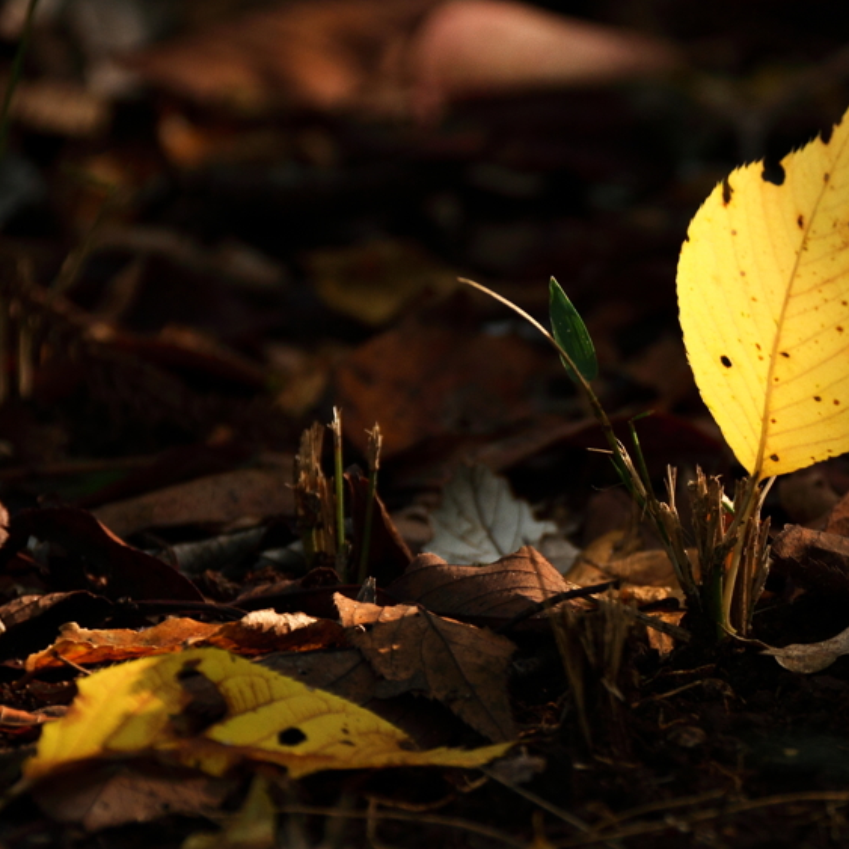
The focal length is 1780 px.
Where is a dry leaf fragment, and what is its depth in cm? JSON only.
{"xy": [226, 723], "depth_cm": 28.0}
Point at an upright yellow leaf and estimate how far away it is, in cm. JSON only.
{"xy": [793, 303], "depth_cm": 29.5}
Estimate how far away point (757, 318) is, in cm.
29.5
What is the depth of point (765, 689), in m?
0.306
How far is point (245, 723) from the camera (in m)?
0.281
